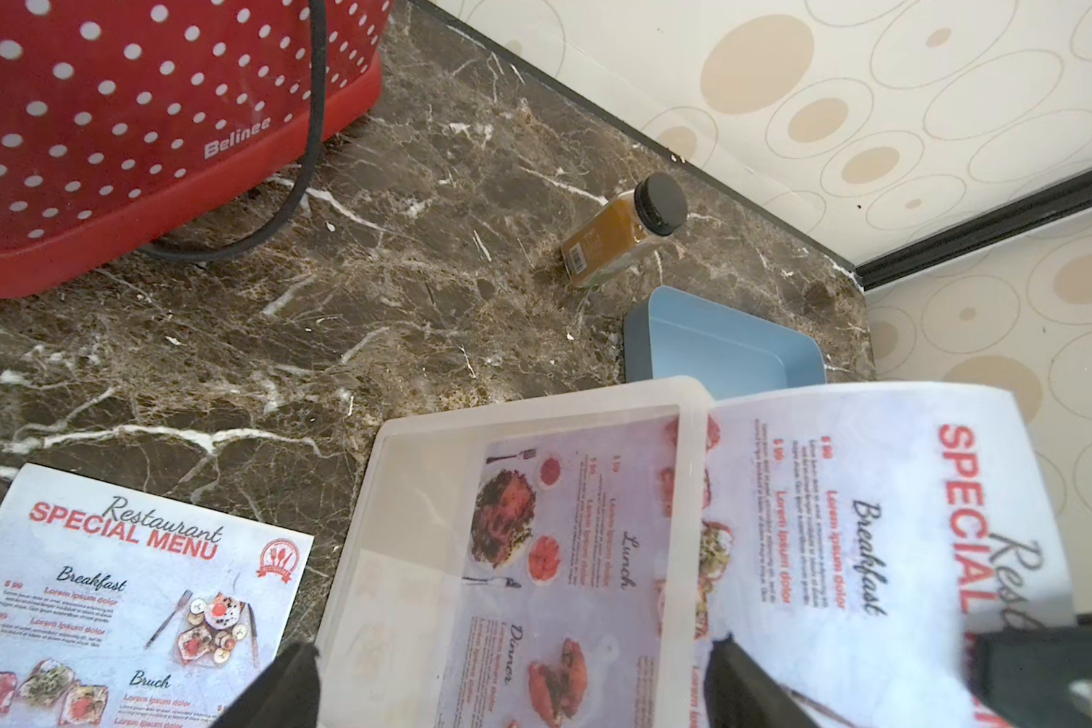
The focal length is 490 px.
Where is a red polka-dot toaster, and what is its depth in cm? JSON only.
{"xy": [54, 107], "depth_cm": 17.5}
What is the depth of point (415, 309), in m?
0.356
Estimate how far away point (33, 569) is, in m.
0.228
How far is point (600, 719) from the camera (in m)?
0.153
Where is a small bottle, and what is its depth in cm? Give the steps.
Location: (648, 212)
Edge pixels: (570, 276), (679, 185)
Apparent size = sqrt((679 - 570)**2 + (276 - 185)**2) = 142 px
Actual size ~ 10.8 cm
Distance = focal length * actual size / apparent size = 490 * 10.8 / 142 = 37.3 cm
